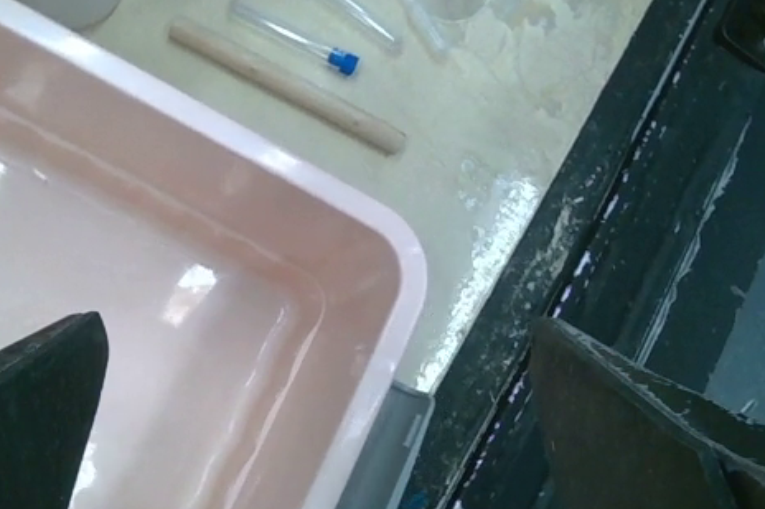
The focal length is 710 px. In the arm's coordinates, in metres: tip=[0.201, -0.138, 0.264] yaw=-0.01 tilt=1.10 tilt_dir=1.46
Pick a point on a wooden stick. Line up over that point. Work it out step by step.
Wooden stick: pixel (236, 58)
Where the gripper would land: (244, 371)
Gap right in the image ≈ -0.013 m
Gap up in the image ≈ 0.178 m
Image right, in the arm's axes = (cos(yaw), sin(yaw)) = (cos(-0.01), sin(-0.01)) = (1.000, -0.010)
Image up, in the arm's axes = (-sin(yaw), cos(yaw)) = (0.010, 1.000)
Move = gap right × image right + gap up × image up = -0.013 × (1.000, -0.010) + 0.178 × (0.010, 1.000) = (-0.011, 0.178) m
New position = tip + move = (0.201, -0.138) + (-0.011, 0.178) = (0.190, 0.040) m
Distance to move = √((-0.011)² + 0.178²) = 0.178 m
Lined up already (within 0.02 m)? 0.178 ≥ 0.02, so no
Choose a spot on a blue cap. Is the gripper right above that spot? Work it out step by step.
Blue cap: pixel (343, 61)
Where the gripper would land: (244, 371)
Gap right in the image ≈ 0.052 m
Gap up in the image ≈ 0.185 m
Image right, in the arm's axes = (cos(yaw), sin(yaw)) = (cos(-0.01), sin(-0.01)) = (1.000, -0.010)
Image up, in the arm's axes = (-sin(yaw), cos(yaw)) = (0.010, 1.000)
Move = gap right × image right + gap up × image up = 0.052 × (1.000, -0.010) + 0.185 × (0.010, 1.000) = (0.054, 0.184) m
New position = tip + move = (0.201, -0.138) + (0.054, 0.184) = (0.255, 0.046) m
Distance to move = √(0.054² + 0.184²) = 0.192 m
Lined up (within 0.02 m)? 0.192 ≥ 0.02, so no
